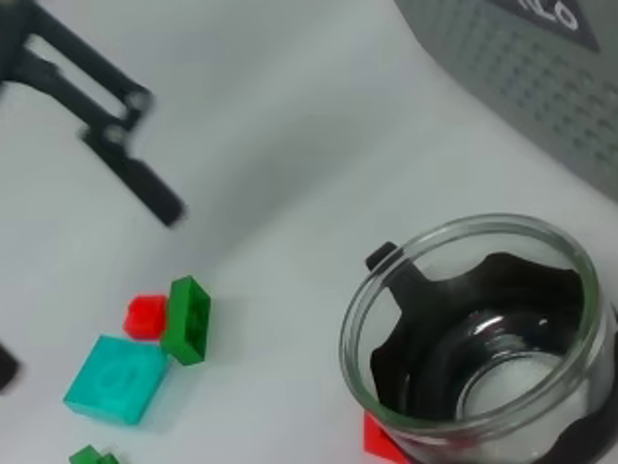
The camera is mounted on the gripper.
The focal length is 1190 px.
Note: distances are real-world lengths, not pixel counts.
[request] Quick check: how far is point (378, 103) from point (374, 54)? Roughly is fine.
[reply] about 3 cm
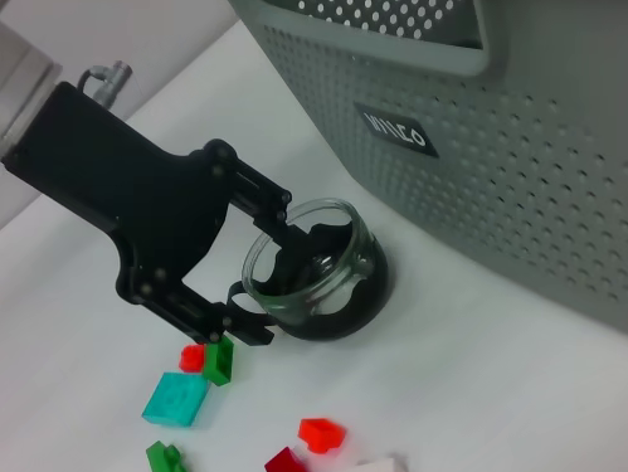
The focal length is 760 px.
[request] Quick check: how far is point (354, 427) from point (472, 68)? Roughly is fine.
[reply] about 20 cm
